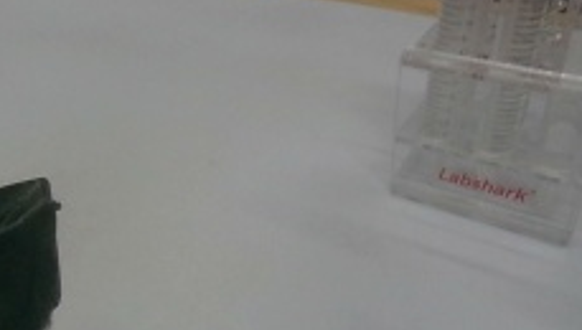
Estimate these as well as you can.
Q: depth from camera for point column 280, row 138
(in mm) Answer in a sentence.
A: The estimated depth of point column 280, row 138 from the camera is 310 mm.
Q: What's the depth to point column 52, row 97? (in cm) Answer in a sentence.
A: Point column 52, row 97 has a depth from the camera of 36.1 cm.
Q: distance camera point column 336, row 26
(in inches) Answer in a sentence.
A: In this image, the depth of point column 336, row 26 is roughly 17.2 in.
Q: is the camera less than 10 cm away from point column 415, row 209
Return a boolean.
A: False
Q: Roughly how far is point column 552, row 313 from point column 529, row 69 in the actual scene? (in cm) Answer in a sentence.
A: In the real scene, point column 552, row 313 and point column 529, row 69 are separated by 9.1 cm, point to point.
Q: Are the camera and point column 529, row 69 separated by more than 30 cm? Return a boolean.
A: False
